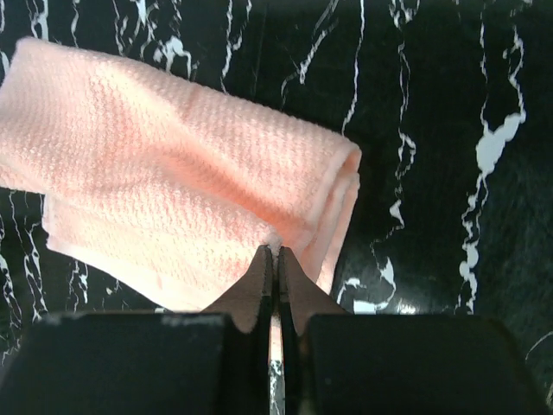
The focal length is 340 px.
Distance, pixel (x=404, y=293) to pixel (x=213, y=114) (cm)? approx. 13.8 centimeters
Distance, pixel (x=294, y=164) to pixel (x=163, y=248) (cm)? approx. 8.7 centimeters
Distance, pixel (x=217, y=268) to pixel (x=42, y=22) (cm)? approx. 25.0 centimeters
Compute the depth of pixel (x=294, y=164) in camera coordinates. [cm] approx. 15.9 centimeters
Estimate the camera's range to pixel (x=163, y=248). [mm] approx. 186 millimeters
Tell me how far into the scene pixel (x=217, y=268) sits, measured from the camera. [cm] approx. 16.4 centimeters
